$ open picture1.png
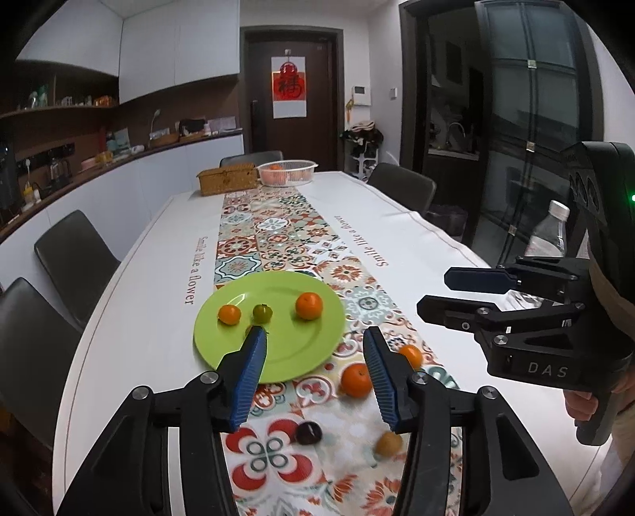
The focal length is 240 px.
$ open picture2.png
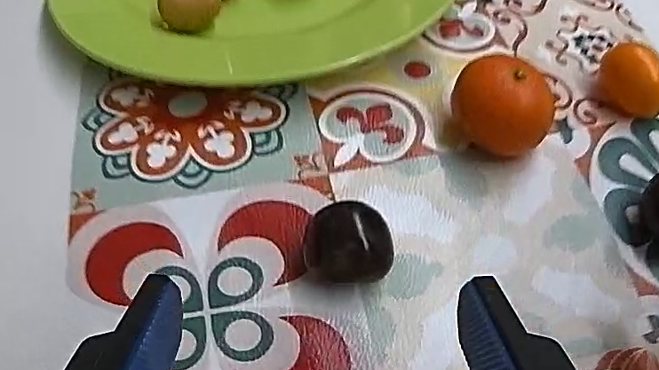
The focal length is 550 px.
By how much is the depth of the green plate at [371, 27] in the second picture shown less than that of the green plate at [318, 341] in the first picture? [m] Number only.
0.079
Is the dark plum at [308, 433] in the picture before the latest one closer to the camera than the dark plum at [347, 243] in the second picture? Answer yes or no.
No
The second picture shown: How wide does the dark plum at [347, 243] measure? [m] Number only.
0.027
